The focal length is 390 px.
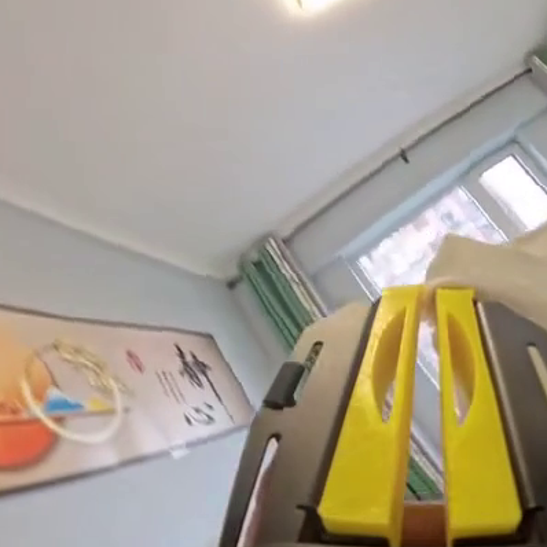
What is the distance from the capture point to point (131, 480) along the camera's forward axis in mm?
1480

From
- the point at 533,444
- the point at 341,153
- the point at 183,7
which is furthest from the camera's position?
the point at 341,153

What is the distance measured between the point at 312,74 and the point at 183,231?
4.584 ft

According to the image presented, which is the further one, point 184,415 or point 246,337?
point 246,337

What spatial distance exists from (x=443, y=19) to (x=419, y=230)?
5.753 feet

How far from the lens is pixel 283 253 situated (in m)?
3.32

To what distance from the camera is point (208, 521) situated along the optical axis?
1584 mm

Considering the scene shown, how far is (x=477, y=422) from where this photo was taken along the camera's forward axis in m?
0.07

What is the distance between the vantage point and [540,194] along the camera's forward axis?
276.0cm

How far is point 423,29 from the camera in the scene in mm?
2125

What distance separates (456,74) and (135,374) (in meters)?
2.95

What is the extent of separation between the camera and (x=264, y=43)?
193.3 centimetres

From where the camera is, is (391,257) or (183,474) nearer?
(183,474)

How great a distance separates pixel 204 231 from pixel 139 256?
1.695 ft

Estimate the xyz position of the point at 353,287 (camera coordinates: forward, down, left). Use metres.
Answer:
(3.258, 0.120, -0.669)

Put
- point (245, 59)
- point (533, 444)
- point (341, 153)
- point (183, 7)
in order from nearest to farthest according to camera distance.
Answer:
point (533, 444), point (183, 7), point (245, 59), point (341, 153)

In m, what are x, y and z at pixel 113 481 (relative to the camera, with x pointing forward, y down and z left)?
(1.408, 0.768, 0.690)

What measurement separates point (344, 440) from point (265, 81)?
7.745 feet

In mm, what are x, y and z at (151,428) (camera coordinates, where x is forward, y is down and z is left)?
(1798, 697, 617)

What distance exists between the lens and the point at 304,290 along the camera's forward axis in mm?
3198

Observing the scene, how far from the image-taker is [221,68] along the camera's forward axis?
1975 mm

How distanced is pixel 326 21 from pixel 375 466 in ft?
7.68

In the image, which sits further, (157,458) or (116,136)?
(116,136)
